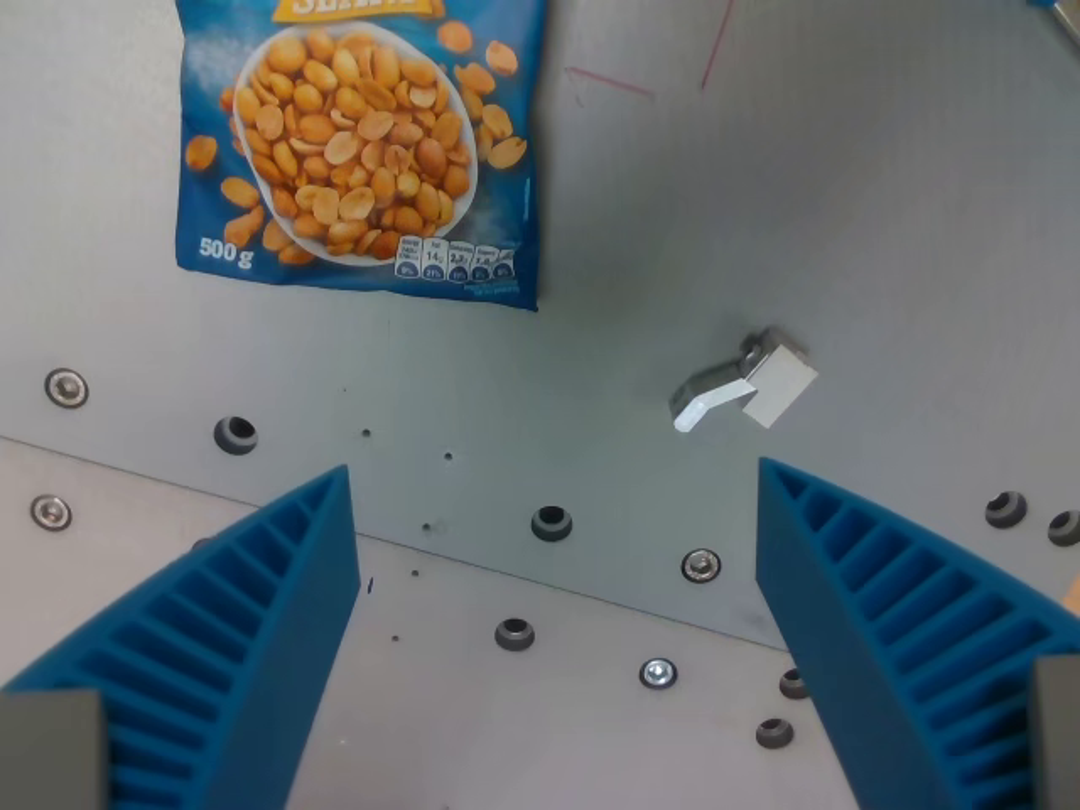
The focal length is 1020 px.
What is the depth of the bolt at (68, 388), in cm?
41.7
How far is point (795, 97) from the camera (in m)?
0.376
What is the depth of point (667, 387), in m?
0.418
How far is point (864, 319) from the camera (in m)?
0.408
